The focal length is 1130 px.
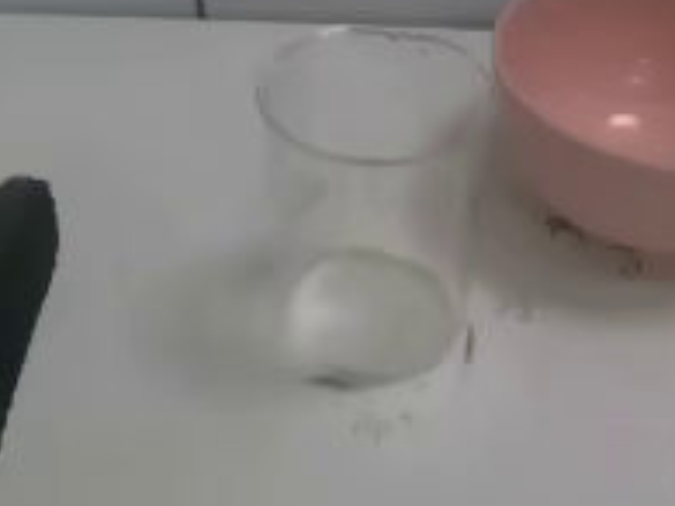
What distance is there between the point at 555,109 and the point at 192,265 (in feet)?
0.561

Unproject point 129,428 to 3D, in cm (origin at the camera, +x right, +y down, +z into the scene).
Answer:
(-7.3, 6.2, 39.9)

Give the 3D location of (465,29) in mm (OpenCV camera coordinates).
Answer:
(68, -117, 591)

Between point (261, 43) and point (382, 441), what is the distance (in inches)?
10.15

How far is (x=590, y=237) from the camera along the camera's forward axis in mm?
470

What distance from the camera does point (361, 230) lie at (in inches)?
15.28

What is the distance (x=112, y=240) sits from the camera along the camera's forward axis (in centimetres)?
47.0

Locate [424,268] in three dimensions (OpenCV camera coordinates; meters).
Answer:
(0.032, 0.006, 0.416)

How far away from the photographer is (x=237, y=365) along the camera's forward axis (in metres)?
0.419

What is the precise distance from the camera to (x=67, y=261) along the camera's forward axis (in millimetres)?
461

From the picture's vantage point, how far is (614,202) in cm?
41.3

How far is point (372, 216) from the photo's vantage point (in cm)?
38.3

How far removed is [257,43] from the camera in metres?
0.577

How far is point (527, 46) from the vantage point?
1.555 feet

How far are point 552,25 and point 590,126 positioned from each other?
0.154ft
